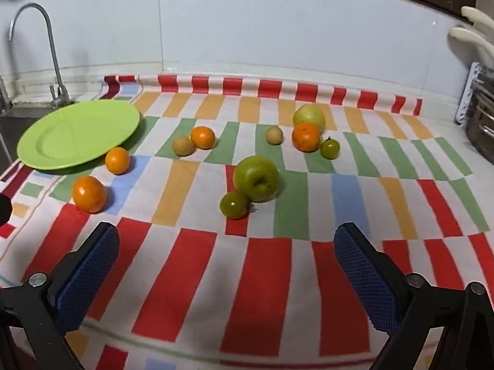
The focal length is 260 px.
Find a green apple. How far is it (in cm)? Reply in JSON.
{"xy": [256, 175], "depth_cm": 26.4}
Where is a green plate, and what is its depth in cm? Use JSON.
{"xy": [77, 132], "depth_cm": 39.1}
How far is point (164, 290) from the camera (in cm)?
19.3
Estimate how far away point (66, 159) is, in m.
0.321
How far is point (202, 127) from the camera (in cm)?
36.3
